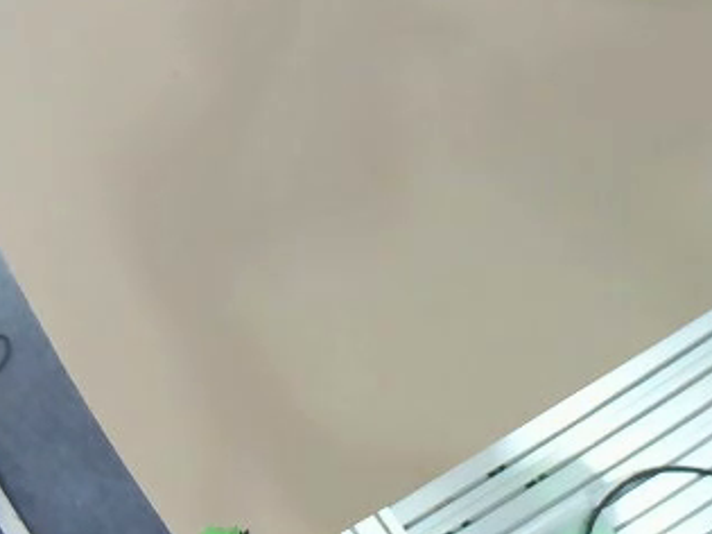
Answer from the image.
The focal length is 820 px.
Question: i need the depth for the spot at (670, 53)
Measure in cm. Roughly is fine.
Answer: 61

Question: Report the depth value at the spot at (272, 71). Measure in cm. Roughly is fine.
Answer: 67

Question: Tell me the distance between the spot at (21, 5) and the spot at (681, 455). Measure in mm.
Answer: 774

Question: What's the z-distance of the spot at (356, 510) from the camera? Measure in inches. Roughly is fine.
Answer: 26

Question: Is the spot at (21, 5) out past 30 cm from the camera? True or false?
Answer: True

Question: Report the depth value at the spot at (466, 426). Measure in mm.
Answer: 650

